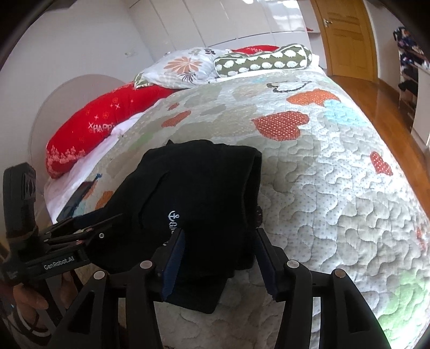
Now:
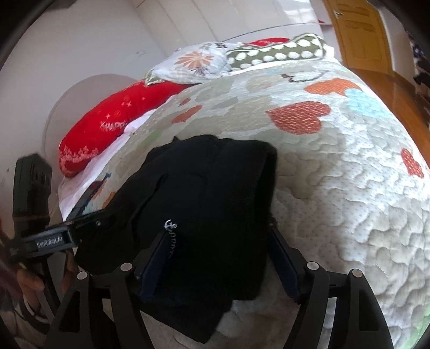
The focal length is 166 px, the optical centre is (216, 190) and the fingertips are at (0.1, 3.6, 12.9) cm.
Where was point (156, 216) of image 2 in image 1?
[162, 208]
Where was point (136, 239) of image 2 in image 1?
[143, 229]
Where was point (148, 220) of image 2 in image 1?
[153, 212]
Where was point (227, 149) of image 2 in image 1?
[223, 153]
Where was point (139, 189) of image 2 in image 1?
[143, 186]
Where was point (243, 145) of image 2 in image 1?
[236, 150]
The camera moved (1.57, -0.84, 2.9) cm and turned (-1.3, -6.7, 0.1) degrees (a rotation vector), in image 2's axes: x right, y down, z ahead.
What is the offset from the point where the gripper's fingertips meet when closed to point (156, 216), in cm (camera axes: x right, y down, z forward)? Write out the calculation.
Match in image 1: (162, 208)
Lens distortion: small
Corrected for the turn = (162, 208) rotated by (1.3, 6.7, -0.1) degrees = (183, 204)
Parallax in x = 183 − 156 = 27 px
Pixels from centre = 183 − 216 = -33 px
Depth = (focal length × move right − pixels from centre × move ahead) ÷ parallax = (166 × 1.57 − (-33) × 2.9) ÷ 27 = (260.62 − (-95.7)) ÷ 27 = 356.32 ÷ 27 = 13.2 cm
Right of the camera ≈ -5.0 cm
Down from the camera ≈ 2.2 cm
From the fingertips = (right, down, depth) − fingertips = (-5.0, 2.2, 13.2) − (0.1, 3.6, 12.9) = (-5.1, -1.4, 0.3) cm
Would closing now pinch that exact spot? no
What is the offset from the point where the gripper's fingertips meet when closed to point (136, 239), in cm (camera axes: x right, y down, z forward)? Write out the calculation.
Match in image 1: (143, 229)
Lens distortion: significant, but it mostly cancels in the depth
Corrected for the turn = (143, 229) rotated by (1.3, 6.7, -0.1) degrees = (165, 224)
Parallax in x = 165 − 136 = 29 px
Pixels from centre = 165 − 216 = -51 px
Depth = (focal length × move right − pixels from centre × move ahead) ÷ parallax = (166 × 1.57 − (-51) × 2.9) ÷ 29 = (260.62 − (-147.9)) ÷ 29 = 408.52 ÷ 29 = 14.1 cm
Right of the camera ≈ -7.7 cm
Down from the camera ≈ 4.7 cm
From the fingertips = (right, down, depth) − fingertips = (-7.7, 4.7, 14.1) − (0.1, 3.6, 12.9) = (-7.8, 1.1, 1.2) cm
Would closing now pinch that exact spot? no
